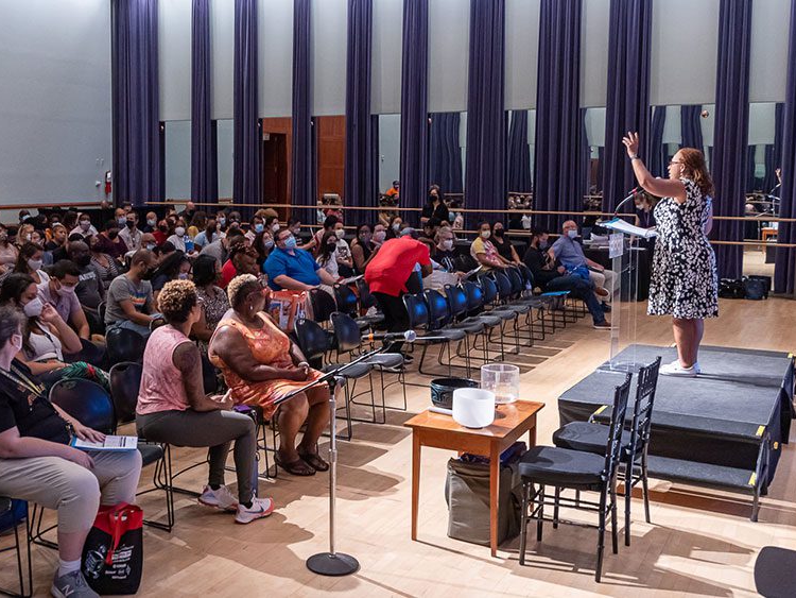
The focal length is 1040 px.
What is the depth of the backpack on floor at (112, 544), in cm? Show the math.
Opposite edges: (113, 505), (113, 595)
Physical size ≈ 36.0 cm
Size in the image = 595 - 505 = 90 px
Depth = focal length × physical size / size in the image = 1040 × 36.0 / 90 = 416.0 cm
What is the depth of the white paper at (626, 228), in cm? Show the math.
Opposite edges: (604, 221), (655, 236)
Physical size ≈ 31.0 cm
Size in the image = √((655 - 604)² + (236 - 221)²) = 53 px
Depth = focal length × physical size / size in the image = 1040 × 31.0 / 53 = 608.3 cm
